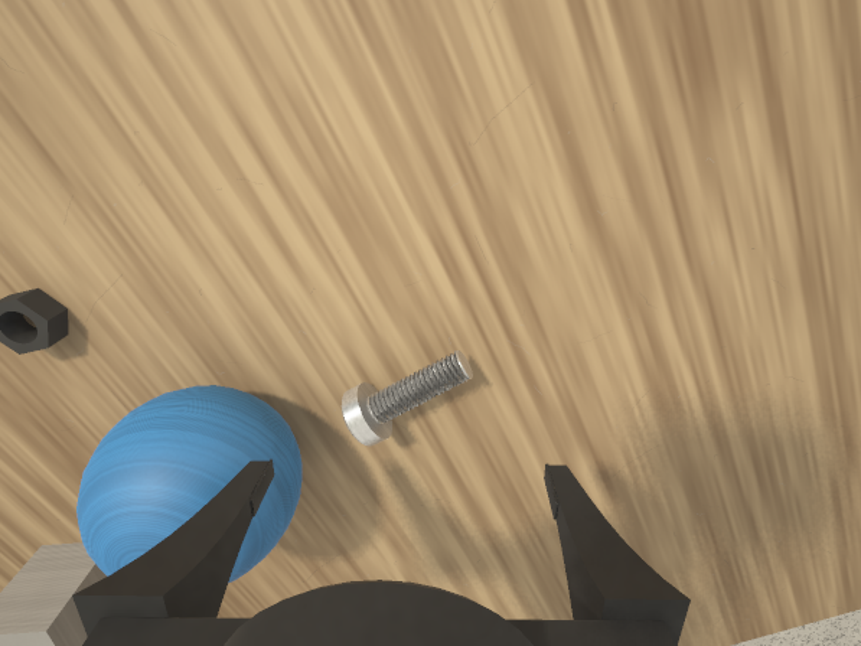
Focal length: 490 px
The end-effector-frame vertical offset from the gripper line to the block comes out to 8.9 centimeters down.
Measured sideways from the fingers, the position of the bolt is 0.7 centimeters left.
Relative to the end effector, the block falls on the left.
